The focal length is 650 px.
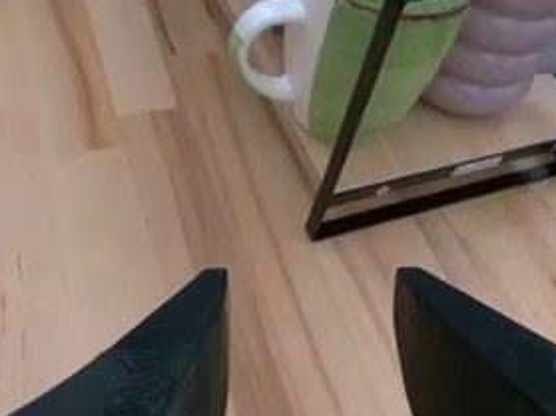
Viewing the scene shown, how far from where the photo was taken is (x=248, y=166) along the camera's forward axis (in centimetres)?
41.4

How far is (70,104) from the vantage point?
0.421 metres

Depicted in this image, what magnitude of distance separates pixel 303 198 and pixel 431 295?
0.312m

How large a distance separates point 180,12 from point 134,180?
0.544ft

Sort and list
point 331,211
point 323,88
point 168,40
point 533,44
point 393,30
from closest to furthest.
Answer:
1. point 393,30
2. point 323,88
3. point 533,44
4. point 331,211
5. point 168,40

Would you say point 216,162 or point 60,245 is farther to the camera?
point 216,162

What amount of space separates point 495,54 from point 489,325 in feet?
0.998

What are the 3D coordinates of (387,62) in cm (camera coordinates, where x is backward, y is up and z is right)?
(-29.5, 6.7, 5.0)

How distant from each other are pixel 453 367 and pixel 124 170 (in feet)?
1.109

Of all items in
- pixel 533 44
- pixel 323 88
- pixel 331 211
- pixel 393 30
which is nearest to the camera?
pixel 393 30

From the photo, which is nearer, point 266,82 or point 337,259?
point 266,82

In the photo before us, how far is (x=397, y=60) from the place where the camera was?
29.7 centimetres

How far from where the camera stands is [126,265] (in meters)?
0.359

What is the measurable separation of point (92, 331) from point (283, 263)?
0.369 feet

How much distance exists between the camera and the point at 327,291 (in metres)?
0.370

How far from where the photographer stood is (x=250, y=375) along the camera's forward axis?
0.334 meters

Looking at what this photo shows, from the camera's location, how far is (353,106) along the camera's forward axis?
0.977 ft

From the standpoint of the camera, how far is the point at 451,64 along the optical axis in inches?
14.38

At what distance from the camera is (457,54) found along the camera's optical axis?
0.359 meters

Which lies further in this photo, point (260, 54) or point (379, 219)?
point (379, 219)

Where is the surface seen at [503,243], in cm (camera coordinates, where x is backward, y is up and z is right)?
(-40.8, -2.2, 14.1)

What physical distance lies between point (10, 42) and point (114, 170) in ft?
0.453

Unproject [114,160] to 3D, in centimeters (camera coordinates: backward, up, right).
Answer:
(-40.0, 3.0, -10.2)
